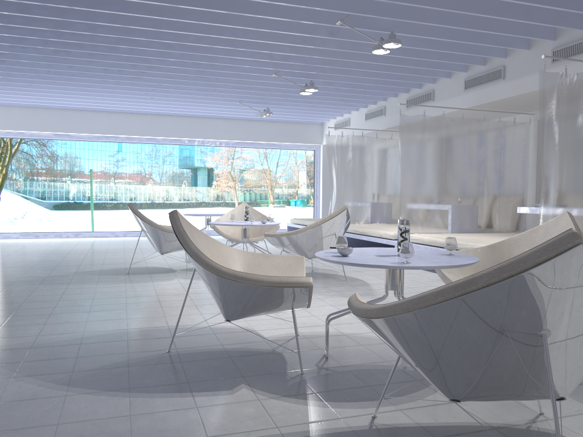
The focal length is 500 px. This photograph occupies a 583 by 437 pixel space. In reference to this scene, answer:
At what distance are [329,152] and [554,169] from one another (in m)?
4.49

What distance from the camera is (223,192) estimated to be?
12.3 meters

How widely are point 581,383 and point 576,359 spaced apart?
1.02 metres

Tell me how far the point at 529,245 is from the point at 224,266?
195 centimetres

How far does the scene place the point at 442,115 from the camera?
7082 mm

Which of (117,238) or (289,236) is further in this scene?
(117,238)

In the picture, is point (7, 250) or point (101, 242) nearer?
point (7, 250)

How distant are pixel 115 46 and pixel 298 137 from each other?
5.64m

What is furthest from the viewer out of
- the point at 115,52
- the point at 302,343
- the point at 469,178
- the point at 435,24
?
the point at 469,178

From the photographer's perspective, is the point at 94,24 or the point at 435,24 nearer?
the point at 435,24

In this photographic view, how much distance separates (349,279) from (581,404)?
3166 mm

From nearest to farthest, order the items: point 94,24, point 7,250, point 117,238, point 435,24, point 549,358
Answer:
1. point 549,358
2. point 435,24
3. point 94,24
4. point 7,250
5. point 117,238

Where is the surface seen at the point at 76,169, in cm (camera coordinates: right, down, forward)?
(-479, -110, 1124)

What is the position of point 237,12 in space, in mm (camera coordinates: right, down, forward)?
(-481, -1819, 4463)

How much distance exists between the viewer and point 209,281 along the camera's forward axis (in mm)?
2374

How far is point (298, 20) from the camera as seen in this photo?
183 inches

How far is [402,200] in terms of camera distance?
244 inches

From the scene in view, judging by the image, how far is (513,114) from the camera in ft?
22.7

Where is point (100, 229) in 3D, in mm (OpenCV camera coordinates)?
(-4334, 252, 11455)

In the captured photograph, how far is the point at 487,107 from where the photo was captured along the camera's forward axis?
6.44 meters

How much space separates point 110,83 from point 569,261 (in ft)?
24.1

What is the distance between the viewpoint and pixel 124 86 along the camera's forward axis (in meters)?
7.49

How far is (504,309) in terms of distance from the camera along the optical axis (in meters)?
1.32
